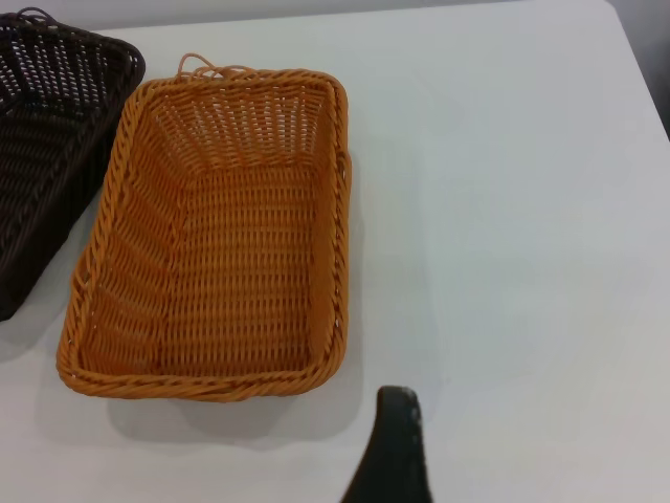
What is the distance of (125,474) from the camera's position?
47.5 cm

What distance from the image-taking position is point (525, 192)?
0.598m

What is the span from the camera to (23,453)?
49.0cm

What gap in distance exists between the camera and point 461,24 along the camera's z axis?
744 mm

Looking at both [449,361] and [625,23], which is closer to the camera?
[449,361]

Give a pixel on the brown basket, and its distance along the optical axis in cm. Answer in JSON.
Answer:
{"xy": [214, 240], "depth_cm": 58.3}

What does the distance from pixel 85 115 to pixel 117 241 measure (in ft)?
0.796

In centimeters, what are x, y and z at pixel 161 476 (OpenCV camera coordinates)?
(-12.3, 16.1, 47.2)

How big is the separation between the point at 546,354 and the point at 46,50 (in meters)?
0.571

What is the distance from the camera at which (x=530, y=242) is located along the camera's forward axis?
1.860ft

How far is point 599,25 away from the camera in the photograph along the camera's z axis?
72.6 cm

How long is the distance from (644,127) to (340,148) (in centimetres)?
32.2

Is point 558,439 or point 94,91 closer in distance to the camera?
point 558,439

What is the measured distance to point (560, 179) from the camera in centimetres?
60.5

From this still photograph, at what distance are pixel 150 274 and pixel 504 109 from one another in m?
0.390

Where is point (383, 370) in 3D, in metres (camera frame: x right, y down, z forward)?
(0.043, 0.090, 0.507)

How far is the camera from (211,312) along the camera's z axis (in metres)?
0.539
